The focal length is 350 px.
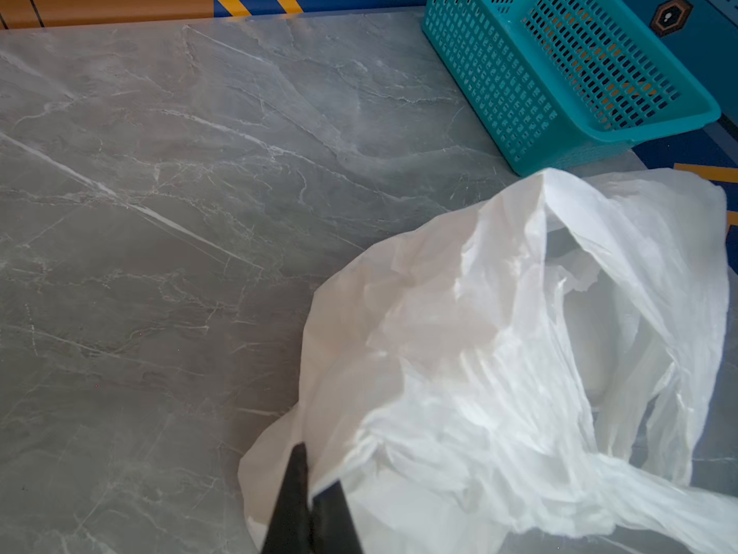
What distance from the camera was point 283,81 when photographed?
16.23 inches

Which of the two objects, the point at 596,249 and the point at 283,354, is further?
the point at 283,354

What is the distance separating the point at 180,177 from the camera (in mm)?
317

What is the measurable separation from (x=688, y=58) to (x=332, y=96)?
535mm

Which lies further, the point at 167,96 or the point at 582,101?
the point at 582,101

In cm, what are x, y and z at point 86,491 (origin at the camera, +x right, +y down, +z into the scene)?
(-18.9, 13.5, 21.2)

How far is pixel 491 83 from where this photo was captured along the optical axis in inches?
18.21

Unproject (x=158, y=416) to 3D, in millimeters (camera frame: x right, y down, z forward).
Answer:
(-157, 97, 242)

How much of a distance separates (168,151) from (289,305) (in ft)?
0.631

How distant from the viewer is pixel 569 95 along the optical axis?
60.1 centimetres

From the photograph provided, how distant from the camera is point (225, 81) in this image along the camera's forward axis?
38.1 cm

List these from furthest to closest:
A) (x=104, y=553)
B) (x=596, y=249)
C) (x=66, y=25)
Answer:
(x=66, y=25) → (x=104, y=553) → (x=596, y=249)

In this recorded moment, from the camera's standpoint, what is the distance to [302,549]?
2.13 inches

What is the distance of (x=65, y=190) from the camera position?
272 millimetres

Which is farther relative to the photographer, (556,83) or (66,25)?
(556,83)

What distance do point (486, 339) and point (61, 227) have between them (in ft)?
1.115

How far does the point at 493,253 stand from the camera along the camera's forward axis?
0.341 ft

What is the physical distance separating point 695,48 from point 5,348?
0.884 m

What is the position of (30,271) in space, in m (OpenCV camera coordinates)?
(-0.271, -0.003, 0.240)

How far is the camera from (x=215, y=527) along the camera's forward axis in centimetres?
23.4

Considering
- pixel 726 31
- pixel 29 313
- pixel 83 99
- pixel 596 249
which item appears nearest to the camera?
pixel 596 249

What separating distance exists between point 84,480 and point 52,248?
0.171 m

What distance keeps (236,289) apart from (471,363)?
25.4cm
